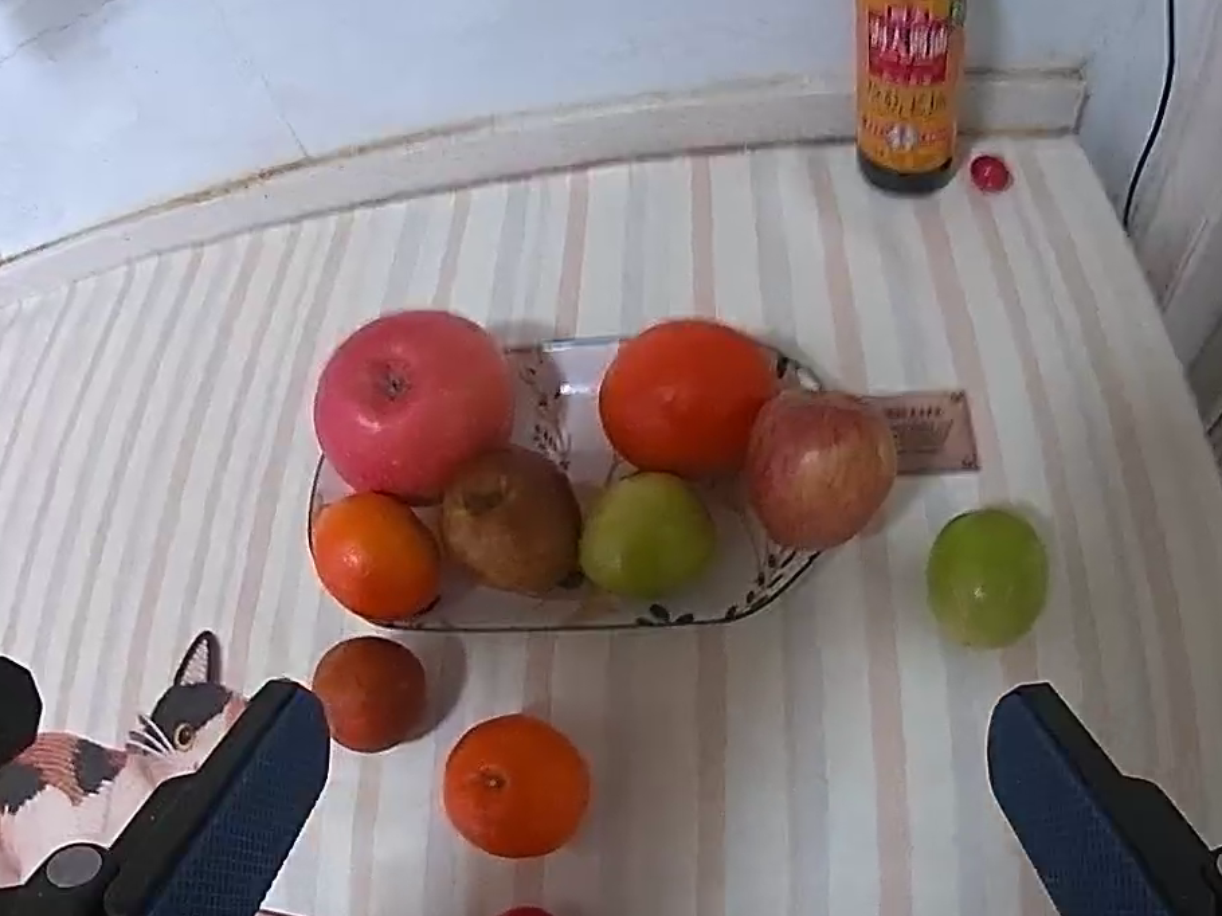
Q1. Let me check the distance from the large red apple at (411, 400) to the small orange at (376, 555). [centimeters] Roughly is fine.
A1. ~7 centimeters

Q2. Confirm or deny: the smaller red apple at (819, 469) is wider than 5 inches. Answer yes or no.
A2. no

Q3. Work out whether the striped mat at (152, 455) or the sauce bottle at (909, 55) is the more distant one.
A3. the striped mat

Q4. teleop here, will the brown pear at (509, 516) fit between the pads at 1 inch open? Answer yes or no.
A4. no

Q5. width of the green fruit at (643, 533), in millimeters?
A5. ~58 millimeters

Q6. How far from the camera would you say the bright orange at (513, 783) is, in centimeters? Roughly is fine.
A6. ~31 centimeters

